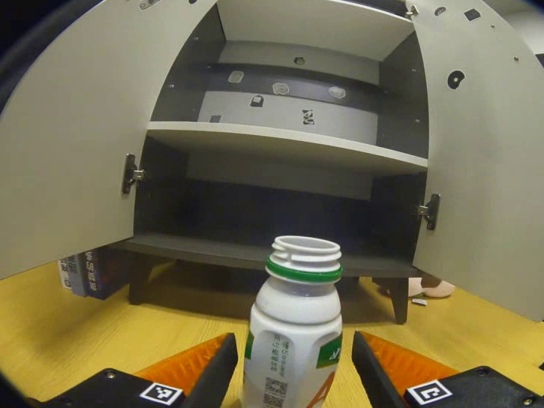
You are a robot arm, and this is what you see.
> Which of the bottle at <293, 342> or the spot at pixel <212, 192> is the shorter distance from the camera?
the bottle at <293, 342>
> What's the range from the camera to the spot at pixel <461, 363> in millimeters?
188 millimeters
> 500 millimeters — is the spot at pixel <449, 204> closer than that to the camera? Yes or no?
yes
> what is distance of the spot at pixel <117, 147> to the camera
(Unit: millimeters)
254 millimeters
> Tell me if the spot at pixel <166, 229> is beyond 940 millimeters from the camera. Yes or no?
no
> Find the distance between the bottle at <293, 342> and the spot at pixel <449, 204>. (Unit: millimeters)
321 millimeters
> Depth order question: does the spot at pixel <314, 56> come after the spot at pixel <485, 238> going away from the camera? Yes or no?
yes
> dist the spot at pixel <166, 229> to the spot at pixel <212, 192> in millimeters?
181 millimeters
